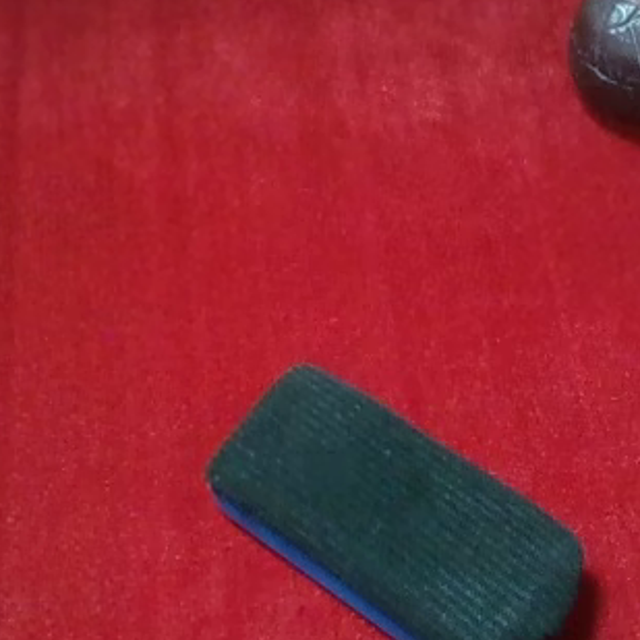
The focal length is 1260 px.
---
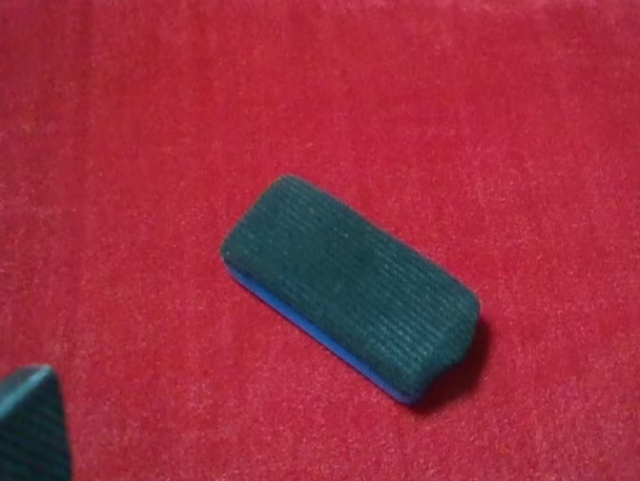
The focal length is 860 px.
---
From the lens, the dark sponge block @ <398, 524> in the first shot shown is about 37.2 centimeters away.
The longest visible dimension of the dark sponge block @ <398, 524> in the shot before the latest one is 11.6 centimeters.
